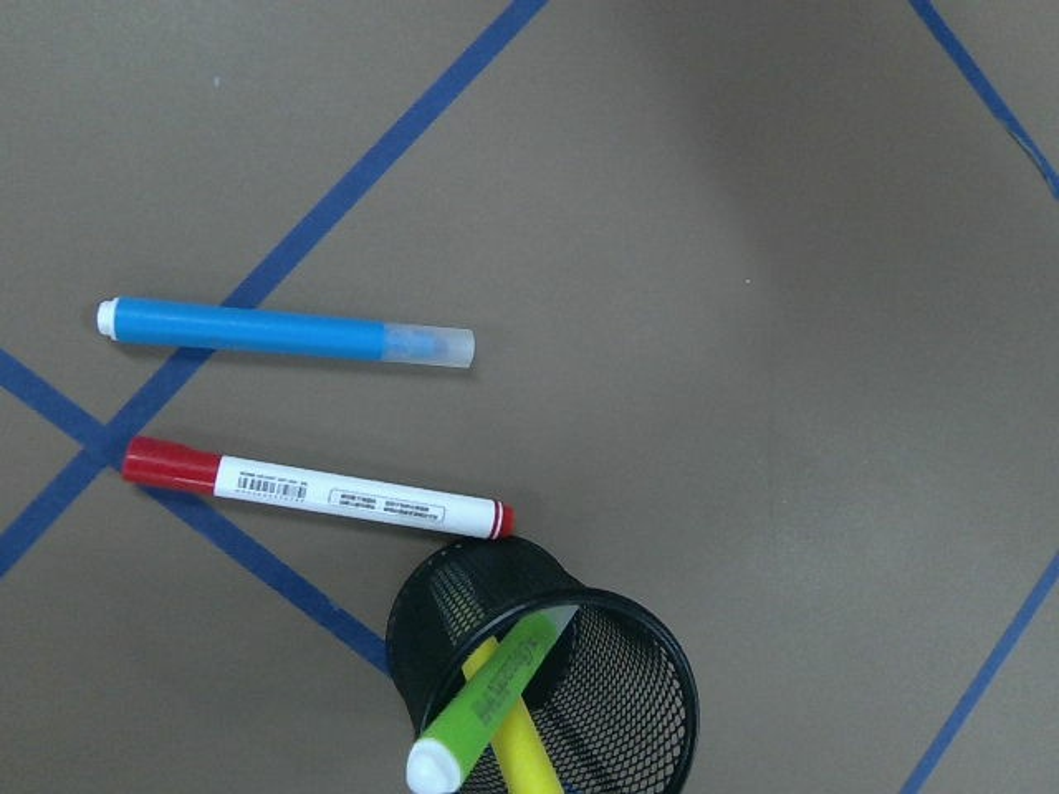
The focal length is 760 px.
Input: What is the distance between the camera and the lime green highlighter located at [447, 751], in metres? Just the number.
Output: 0.197
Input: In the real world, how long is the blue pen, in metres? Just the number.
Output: 0.133
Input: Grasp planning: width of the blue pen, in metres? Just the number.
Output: 0.015
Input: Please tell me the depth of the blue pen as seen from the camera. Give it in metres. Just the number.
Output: 0.264
